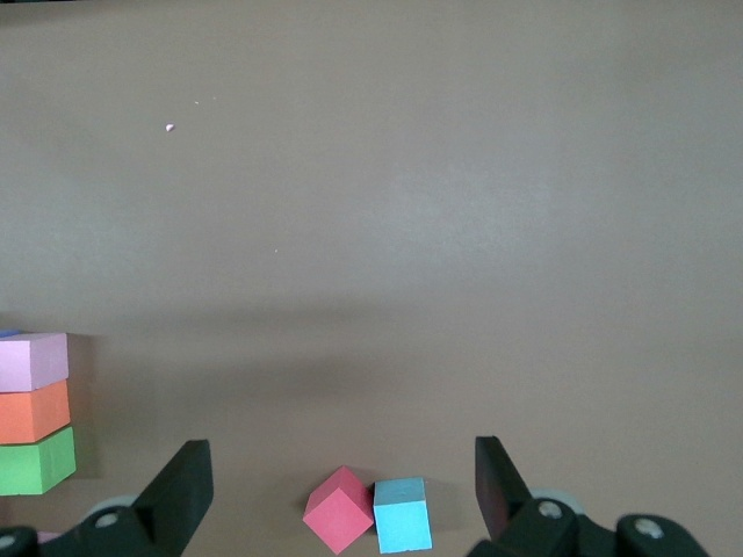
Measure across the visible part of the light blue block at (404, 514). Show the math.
Real size ~ 6.2 cm
Endpoints: (374, 519), (427, 512)
Size in the image = sqrt((427 - 374)**2 + (519 - 512)**2) = 53 px
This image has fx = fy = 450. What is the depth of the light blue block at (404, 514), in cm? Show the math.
Distance = focal length * real size / size in the image = 450 * 6.2 / 53 = 52.6 cm
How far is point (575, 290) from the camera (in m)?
0.549
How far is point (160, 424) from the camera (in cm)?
57.6
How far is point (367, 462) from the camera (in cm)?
56.9
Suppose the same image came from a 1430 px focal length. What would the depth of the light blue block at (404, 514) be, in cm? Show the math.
Distance = focal length * real size / size in the image = 1430 * 6.2 / 53 = 167.3 cm
